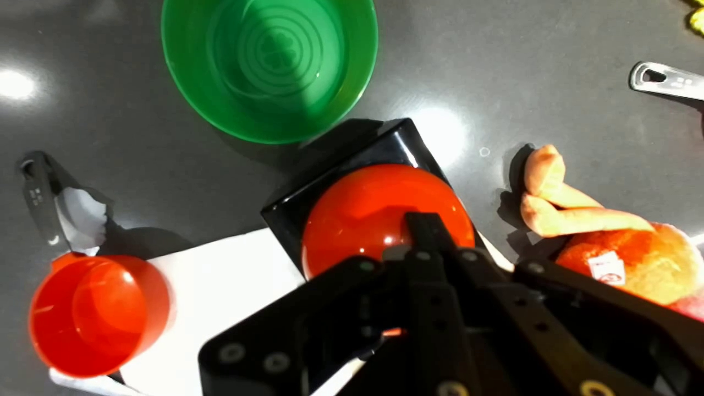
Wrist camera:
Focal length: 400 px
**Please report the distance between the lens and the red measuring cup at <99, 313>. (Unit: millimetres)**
283 mm from the camera.

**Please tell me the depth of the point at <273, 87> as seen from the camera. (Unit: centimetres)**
The point at <273, 87> sits about 27.3 cm away.

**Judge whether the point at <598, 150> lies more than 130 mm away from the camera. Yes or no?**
Yes.

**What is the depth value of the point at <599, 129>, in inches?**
About 11.7 in.

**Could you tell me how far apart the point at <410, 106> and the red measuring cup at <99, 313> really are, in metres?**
It comes to 0.263 m.

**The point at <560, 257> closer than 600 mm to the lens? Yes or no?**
Yes.

